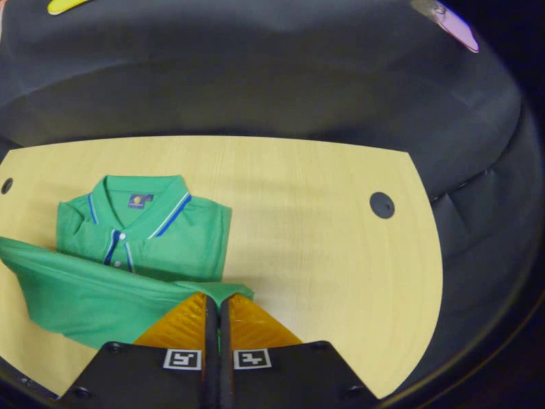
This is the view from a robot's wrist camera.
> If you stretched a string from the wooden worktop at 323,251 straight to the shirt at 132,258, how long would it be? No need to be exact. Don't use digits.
Twenty-eight centimetres
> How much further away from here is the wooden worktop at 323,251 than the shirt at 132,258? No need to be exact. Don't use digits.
Seven centimetres
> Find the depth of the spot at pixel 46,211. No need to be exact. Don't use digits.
Twenty-five centimetres
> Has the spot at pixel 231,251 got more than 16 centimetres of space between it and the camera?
Yep
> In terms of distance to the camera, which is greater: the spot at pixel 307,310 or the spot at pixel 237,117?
The spot at pixel 237,117
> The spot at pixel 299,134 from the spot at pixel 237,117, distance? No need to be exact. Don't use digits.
Fourteen centimetres
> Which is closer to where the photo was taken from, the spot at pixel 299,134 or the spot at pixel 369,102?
The spot at pixel 369,102
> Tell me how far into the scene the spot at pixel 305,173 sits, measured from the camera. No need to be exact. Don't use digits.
Thirty-nine centimetres
